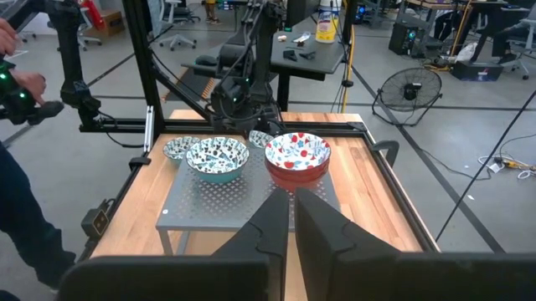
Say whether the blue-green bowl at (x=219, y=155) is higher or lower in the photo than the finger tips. higher
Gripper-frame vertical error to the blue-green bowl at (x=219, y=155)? 14.1 centimetres down
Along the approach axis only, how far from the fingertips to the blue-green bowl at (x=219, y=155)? 41.0 centimetres
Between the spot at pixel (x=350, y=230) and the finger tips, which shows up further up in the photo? the finger tips
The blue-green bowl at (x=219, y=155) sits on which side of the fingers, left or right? left
